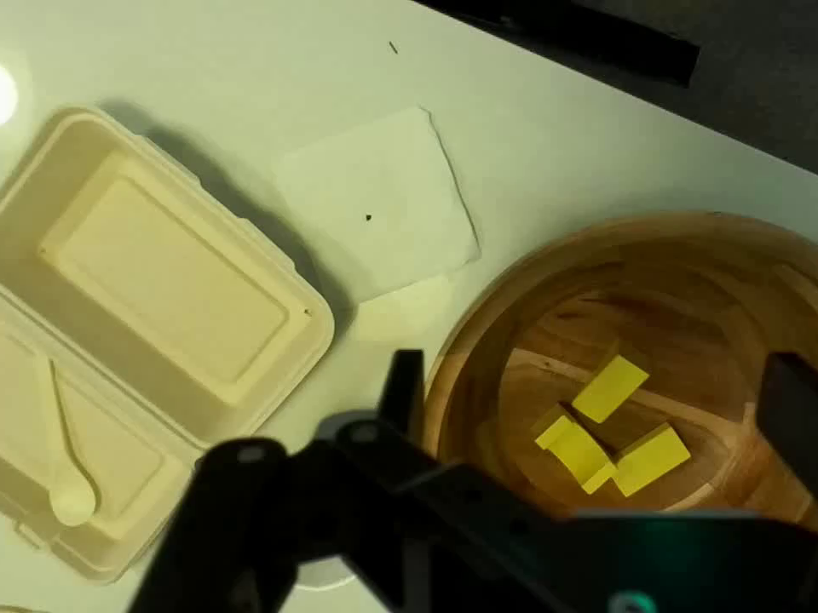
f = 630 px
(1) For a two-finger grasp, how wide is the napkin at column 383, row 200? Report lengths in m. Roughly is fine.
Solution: 0.11
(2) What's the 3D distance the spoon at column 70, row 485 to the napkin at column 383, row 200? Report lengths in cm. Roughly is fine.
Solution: 35
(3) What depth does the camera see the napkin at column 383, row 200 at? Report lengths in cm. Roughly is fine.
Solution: 47
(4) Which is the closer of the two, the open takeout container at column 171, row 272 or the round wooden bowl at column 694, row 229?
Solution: round wooden bowl
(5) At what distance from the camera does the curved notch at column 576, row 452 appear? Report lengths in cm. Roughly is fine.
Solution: 47
